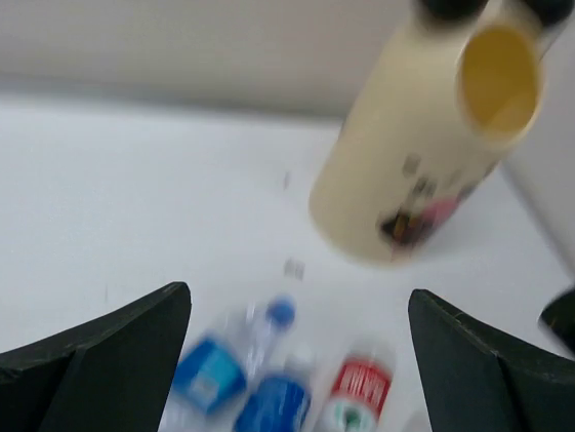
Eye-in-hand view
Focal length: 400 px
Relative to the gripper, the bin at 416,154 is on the right.
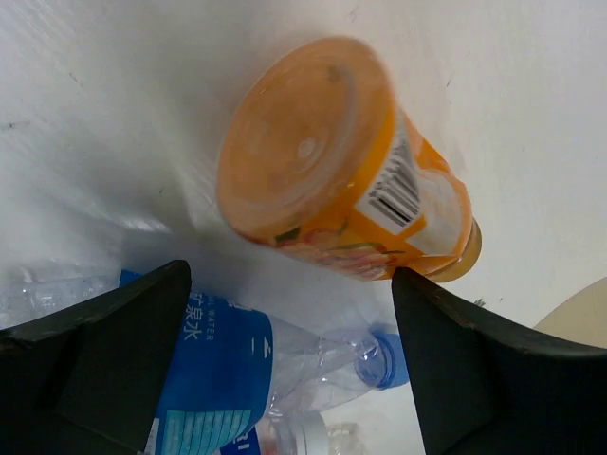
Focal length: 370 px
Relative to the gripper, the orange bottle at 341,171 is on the right.
